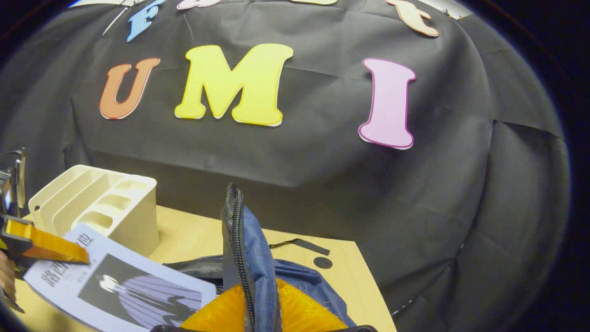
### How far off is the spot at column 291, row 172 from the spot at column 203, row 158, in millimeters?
Looks like 265 mm.

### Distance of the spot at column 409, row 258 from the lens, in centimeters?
57.2 cm or so.

